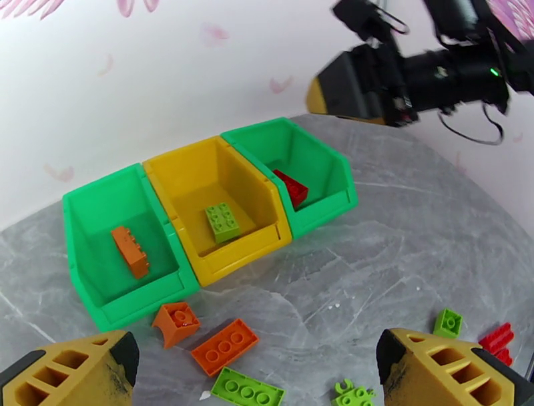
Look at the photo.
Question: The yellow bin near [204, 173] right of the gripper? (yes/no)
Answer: no

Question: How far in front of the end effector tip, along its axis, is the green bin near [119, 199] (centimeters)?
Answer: 25.9 centimeters

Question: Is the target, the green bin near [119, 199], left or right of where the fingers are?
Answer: left

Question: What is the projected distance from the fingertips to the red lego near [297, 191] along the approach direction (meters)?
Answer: 0.307 meters

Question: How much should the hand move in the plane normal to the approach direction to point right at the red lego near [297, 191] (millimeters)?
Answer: right 54 millimeters and down 72 millimeters

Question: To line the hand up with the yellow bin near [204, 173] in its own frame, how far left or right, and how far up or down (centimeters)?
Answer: left 8.2 centimeters and down 5.5 centimeters

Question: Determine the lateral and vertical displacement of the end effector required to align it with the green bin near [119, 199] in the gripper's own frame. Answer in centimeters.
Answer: left 19.1 centimeters and down 6.0 centimeters

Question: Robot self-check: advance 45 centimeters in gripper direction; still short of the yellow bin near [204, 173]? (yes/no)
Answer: no

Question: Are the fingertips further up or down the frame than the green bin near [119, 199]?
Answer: down

